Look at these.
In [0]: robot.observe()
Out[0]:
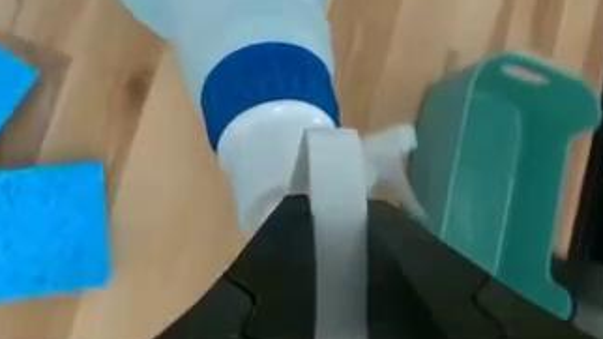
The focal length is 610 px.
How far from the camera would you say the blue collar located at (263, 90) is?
0.135 metres

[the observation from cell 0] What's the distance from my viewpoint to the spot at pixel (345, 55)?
0.374 metres

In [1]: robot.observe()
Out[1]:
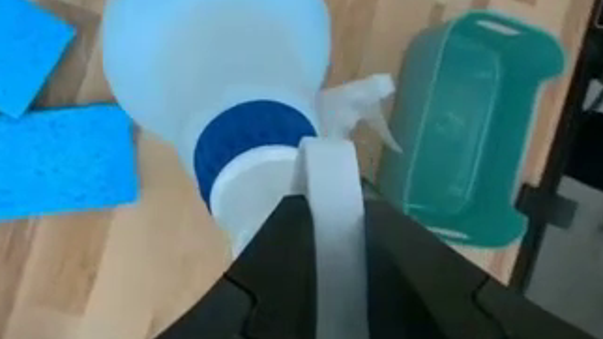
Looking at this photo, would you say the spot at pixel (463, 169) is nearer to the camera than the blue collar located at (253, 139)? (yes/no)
no

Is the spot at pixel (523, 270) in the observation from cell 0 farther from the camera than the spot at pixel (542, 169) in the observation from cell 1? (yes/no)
no

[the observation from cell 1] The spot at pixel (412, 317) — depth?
0.076 metres

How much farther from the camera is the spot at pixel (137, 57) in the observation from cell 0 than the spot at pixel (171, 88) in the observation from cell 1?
0.145 metres

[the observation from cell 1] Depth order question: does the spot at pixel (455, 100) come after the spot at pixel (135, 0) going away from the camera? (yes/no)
yes

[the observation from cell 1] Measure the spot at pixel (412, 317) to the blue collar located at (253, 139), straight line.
0.070 metres

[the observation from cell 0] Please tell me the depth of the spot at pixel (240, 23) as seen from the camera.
0.150 metres

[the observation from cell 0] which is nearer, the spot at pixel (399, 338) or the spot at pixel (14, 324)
the spot at pixel (399, 338)

